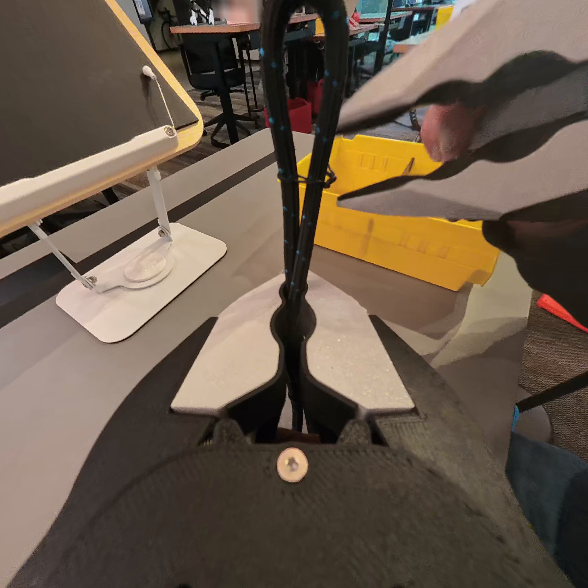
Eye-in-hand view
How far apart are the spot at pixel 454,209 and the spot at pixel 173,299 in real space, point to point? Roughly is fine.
0.35 meters
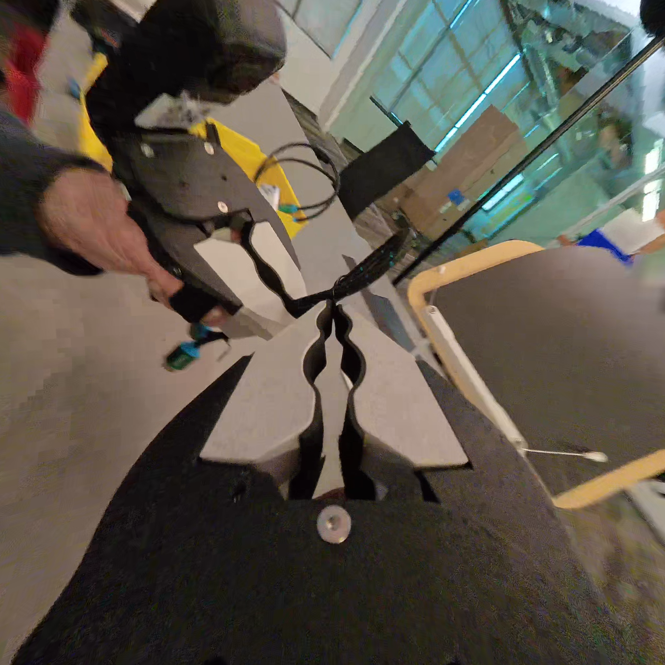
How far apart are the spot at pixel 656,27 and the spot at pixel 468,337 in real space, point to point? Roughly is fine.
2.04 meters
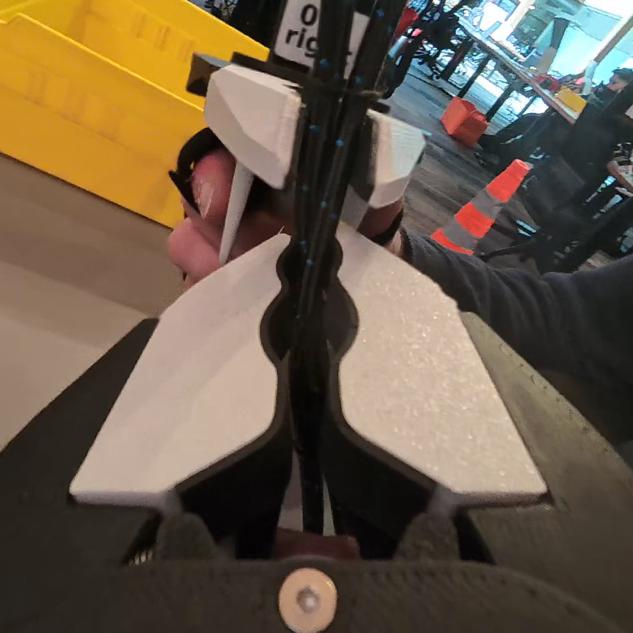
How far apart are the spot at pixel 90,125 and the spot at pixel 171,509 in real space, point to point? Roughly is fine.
0.30 meters
